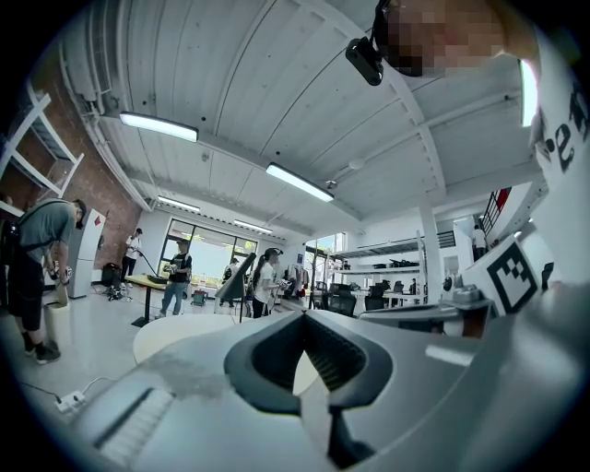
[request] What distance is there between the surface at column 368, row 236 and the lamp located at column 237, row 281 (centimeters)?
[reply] Looks like 725.9 cm.
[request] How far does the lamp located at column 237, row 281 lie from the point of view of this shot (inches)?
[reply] It's about 22.2 in away.
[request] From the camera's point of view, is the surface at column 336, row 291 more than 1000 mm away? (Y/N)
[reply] Y
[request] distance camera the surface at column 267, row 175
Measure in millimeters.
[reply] Somewhere near 2015 mm.
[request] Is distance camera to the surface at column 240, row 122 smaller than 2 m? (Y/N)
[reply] Y
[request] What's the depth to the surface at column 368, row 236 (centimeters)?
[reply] That's 668.6 cm.
